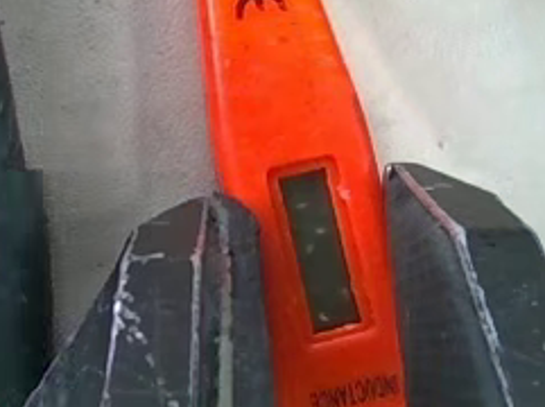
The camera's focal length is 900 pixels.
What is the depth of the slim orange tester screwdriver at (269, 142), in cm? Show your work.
True span ~ 1.7 cm
Endpoints: (215, 155), (365, 120)
Span in the image = sqrt((365 - 215)**2 + (155 - 120)**2) = 154 px
Distance from the camera = focal length * true span / span in the image = 900 * 1.7 / 154 = 9.9 cm
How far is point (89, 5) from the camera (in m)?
0.105
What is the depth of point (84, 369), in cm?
6.5
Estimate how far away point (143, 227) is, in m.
0.081
